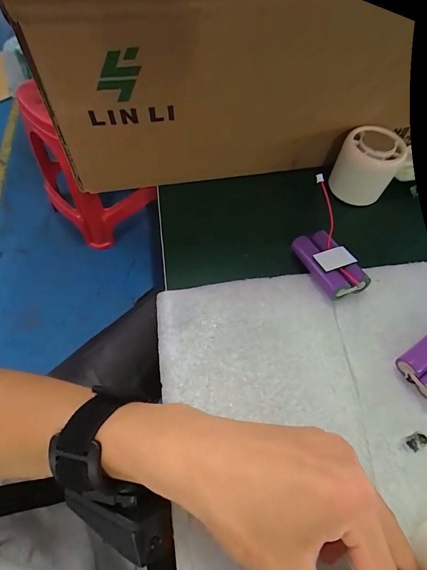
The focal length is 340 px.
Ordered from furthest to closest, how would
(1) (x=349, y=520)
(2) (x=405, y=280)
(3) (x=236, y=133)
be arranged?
(3) (x=236, y=133) → (2) (x=405, y=280) → (1) (x=349, y=520)

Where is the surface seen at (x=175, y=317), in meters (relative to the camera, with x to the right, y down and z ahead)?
(-0.031, 0.026, 0.275)

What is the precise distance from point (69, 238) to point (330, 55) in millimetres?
1087

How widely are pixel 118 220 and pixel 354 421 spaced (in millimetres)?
1042

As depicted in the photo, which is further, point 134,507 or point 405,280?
point 405,280

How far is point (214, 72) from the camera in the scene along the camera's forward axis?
0.30 meters

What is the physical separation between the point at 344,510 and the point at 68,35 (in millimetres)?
328

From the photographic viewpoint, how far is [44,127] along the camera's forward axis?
88.2cm

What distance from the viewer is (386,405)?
23.8cm

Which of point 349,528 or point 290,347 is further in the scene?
point 290,347

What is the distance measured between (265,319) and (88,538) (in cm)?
26.7

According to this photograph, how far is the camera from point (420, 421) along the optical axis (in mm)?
235

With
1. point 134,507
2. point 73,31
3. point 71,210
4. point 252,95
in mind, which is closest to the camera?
point 134,507

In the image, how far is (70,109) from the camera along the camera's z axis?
0.944ft

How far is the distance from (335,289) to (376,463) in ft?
0.40

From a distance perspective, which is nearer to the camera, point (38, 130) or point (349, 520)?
point (349, 520)

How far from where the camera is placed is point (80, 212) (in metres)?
1.10

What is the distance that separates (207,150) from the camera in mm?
407

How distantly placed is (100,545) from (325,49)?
523 mm

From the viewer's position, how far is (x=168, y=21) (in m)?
0.23

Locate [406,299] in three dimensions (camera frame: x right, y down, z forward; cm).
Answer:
(15.9, 1.2, 27.8)

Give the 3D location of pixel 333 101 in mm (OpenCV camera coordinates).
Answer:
(143, -219, 402)

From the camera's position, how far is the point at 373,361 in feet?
0.83
